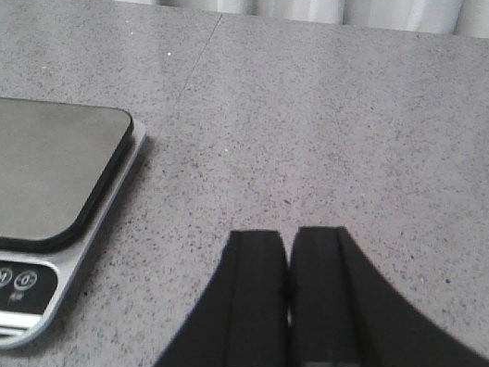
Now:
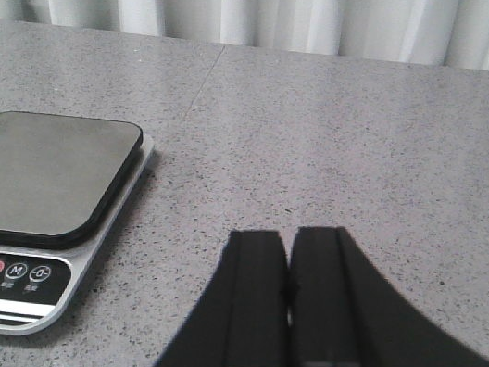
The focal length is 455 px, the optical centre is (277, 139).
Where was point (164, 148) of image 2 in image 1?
[157, 133]
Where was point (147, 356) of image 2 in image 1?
[140, 365]
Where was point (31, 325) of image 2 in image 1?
[17, 338]
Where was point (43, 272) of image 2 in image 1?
[28, 278]
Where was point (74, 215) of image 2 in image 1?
[60, 216]
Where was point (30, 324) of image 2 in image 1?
[15, 338]
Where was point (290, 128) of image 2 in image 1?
[290, 108]
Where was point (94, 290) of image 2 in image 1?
[85, 293]
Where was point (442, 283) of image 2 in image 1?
[447, 281]
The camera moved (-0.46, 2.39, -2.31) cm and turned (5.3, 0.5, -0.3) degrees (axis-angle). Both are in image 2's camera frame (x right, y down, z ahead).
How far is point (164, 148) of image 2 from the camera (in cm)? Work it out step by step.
Same point in image 1: (157, 133)
Lens distortion: small
Without the rotation = (157, 133) rotated by (-5.3, -0.5, 0.3) degrees = (152, 175)
Parallax in y = 175 − 148 = 27 px
Pixels from centre = 175 − 139 = 36 px
Depth = (focal length × move down − pixels from centre × move ahead) / parallax = (455 × 2.39 − 36 × (-2.31)) / 27 = (1087.45 − (-83.16)) / 27 = 1170.61 / 27 = 43.4 cm
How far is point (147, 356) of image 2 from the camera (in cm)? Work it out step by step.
Same point in image 1: (140, 365)
Lens distortion: small
Without the rotation = (140, 365) rotated by (-5.3, -0.5, 0.3) degrees = (127, 420)
Parallax in y = 420 − 356 = 64 px
Pixels from centre = 420 − 139 = 281 px
Depth = (focal length × move down − pixels from centre × move ahead) / parallax = (455 × 2.39 − 281 × (-2.31)) / 64 = (1087.45 − (-649.11)) / 64 = 1736.56 / 64 = 27.1 cm
